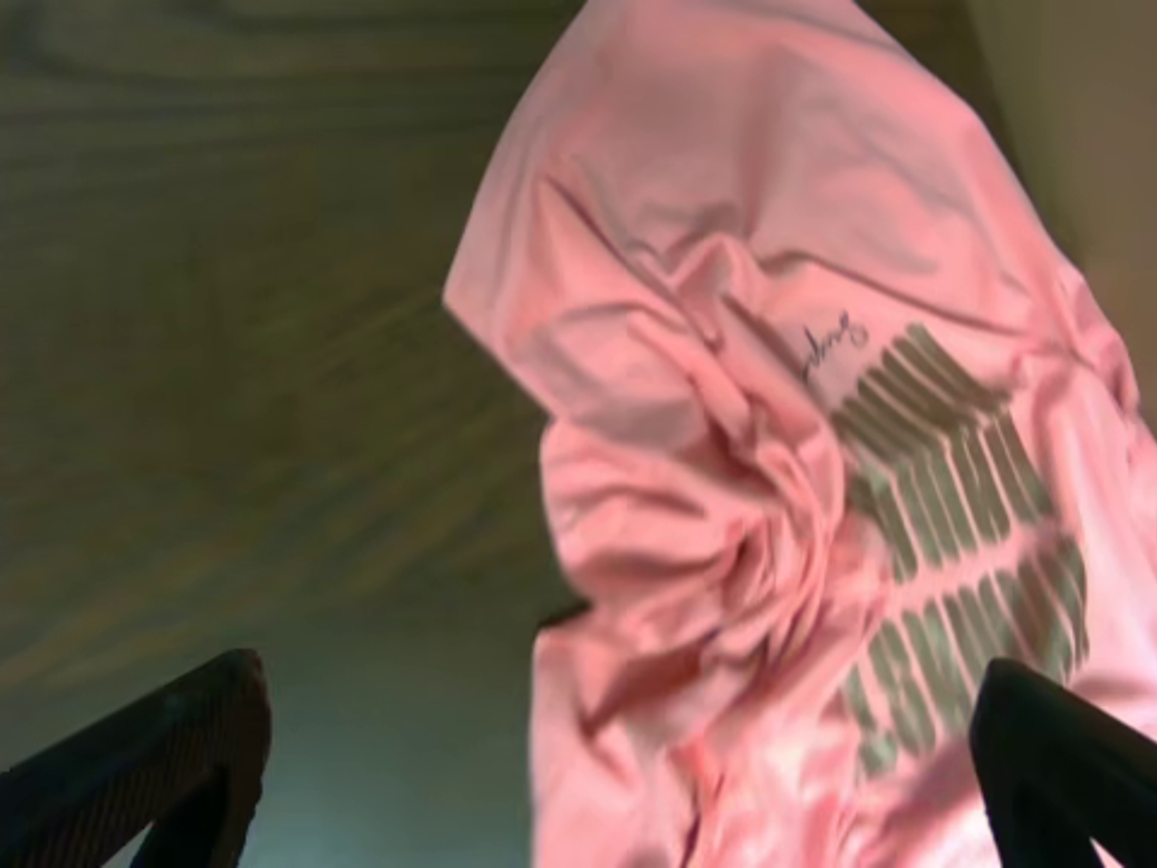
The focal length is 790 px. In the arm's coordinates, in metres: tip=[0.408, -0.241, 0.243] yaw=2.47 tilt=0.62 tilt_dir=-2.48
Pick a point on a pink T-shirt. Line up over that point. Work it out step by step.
Pink T-shirt: at (767, 288)
Spot straight below the gripper: (523, 608)
Error right in the image ≈ 0.109 m
Error up in the image ≈ 0.148 m
Image right, in the arm's axes = (cos(yaw), sin(yaw)) = (cos(2.47), sin(2.47)) = (-0.783, 0.622)
Image up, in the arm's axes = (-sin(yaw), cos(yaw)) = (-0.622, -0.783)
Move = error right * image right + error up * image up = 0.109 * (-0.783, 0.622) + 0.148 * (-0.622, -0.783) = (-0.177, -0.048) m
Target = tip + move = (0.408, -0.241) + (-0.177, -0.048) = (0.231, -0.289) m
Distance to move = sqrt((-0.177)^2 + (-0.048)^2) = 0.183 m
Lined up to begin with (within 0.02 m)? 0.183 >= 0.02, so no
